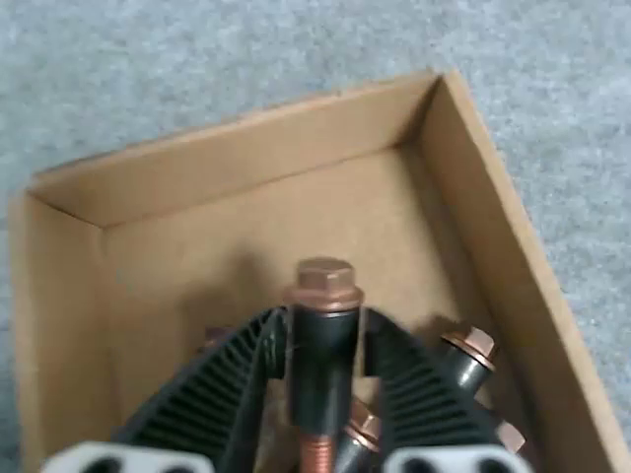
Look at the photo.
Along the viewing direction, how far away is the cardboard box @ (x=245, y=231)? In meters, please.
The camera is 0.182 meters from the cardboard box @ (x=245, y=231).
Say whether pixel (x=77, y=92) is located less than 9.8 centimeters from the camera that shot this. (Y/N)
N.
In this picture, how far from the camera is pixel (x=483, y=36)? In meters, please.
About 0.210 meters.
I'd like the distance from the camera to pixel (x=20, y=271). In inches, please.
Looks like 5.5 inches.
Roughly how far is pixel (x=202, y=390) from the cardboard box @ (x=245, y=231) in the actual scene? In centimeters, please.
Around 9.7 centimeters, point to point.
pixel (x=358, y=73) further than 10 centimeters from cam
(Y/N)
Y.
